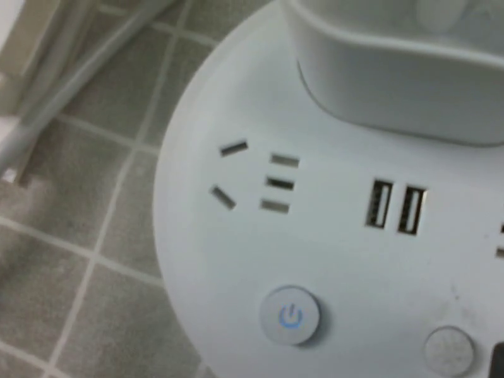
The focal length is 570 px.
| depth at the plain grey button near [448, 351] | 15 cm. |
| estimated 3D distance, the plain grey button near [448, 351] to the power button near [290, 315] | 4 cm. |
